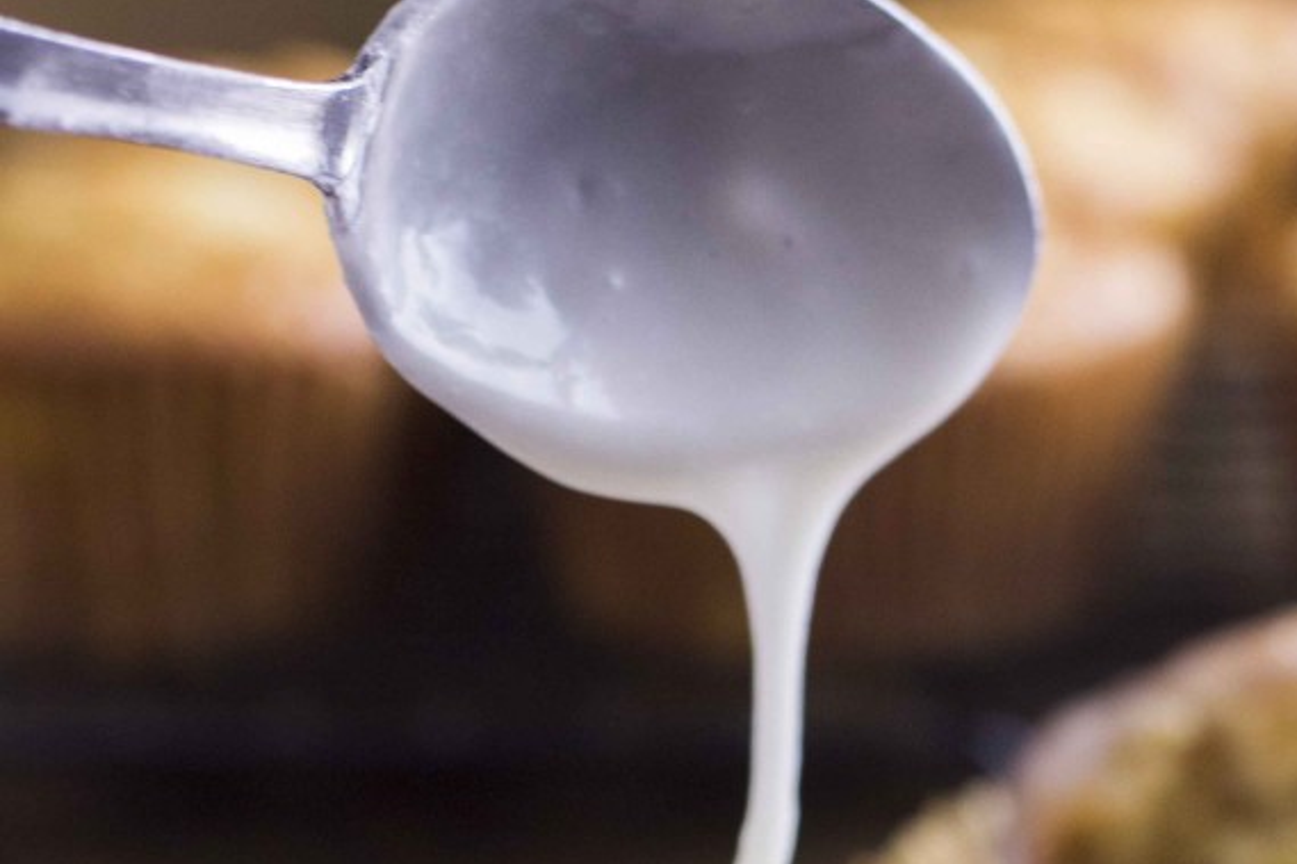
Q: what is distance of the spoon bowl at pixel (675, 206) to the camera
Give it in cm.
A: The camera is 31.2 cm from the spoon bowl at pixel (675, 206).
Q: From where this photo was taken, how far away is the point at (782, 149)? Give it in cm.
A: Roughly 31.4 cm from the viewpoint.
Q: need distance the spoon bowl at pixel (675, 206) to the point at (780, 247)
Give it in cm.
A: My estimate is 0.8 cm.
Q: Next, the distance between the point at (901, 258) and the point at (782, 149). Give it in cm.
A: roughly 1.2 cm
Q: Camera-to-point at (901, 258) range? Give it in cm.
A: Around 31.8 cm.
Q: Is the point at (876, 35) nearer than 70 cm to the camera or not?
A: yes
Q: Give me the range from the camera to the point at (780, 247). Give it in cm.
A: The point at (780, 247) sits about 31.4 cm away.
